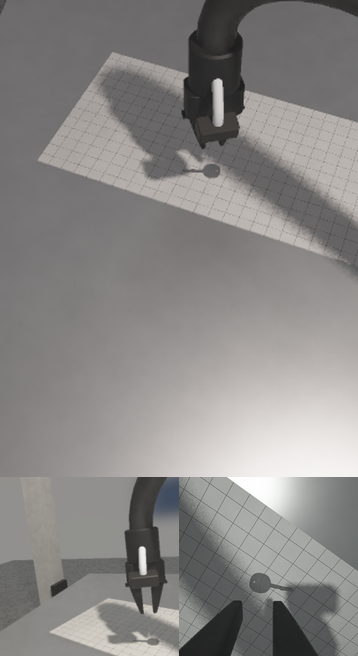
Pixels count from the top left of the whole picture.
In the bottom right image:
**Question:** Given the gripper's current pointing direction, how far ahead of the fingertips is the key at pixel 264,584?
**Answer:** 78 mm.

